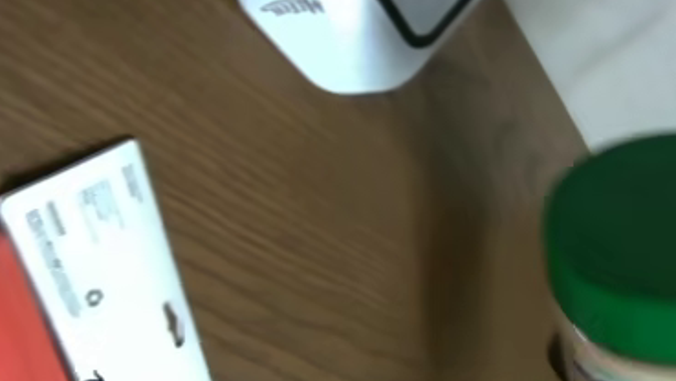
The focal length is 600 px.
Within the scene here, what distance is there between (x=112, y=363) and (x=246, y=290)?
8.7 cm

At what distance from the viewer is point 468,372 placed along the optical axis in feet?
1.89

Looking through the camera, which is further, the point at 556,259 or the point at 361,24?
the point at 361,24

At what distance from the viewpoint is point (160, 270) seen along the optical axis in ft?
0.93

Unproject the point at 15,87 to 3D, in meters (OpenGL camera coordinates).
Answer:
(-0.120, 0.039, -0.223)

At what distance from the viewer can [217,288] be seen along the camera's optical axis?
0.32 m

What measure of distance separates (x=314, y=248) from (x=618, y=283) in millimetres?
243

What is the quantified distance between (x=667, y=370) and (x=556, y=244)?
0.136ft

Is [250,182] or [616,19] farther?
[616,19]

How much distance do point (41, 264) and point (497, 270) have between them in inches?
17.78

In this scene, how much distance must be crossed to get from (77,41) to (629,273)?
214 millimetres

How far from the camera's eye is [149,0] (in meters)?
0.26

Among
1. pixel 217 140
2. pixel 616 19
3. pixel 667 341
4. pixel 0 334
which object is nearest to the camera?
pixel 667 341

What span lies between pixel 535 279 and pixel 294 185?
1.395 ft

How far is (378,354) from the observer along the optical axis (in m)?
0.45

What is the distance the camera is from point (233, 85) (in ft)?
0.99

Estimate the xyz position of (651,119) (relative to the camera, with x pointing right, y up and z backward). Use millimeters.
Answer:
(326, 73, -615)

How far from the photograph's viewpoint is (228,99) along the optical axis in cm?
30.0

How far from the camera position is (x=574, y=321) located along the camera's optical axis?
16.1cm

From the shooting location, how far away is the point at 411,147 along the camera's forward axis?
0.43m

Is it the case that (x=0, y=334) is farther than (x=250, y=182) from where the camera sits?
No

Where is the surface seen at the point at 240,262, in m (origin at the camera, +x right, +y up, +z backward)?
(-0.053, -0.040, -0.325)

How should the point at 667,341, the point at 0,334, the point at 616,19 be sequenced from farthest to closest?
the point at 616,19, the point at 0,334, the point at 667,341
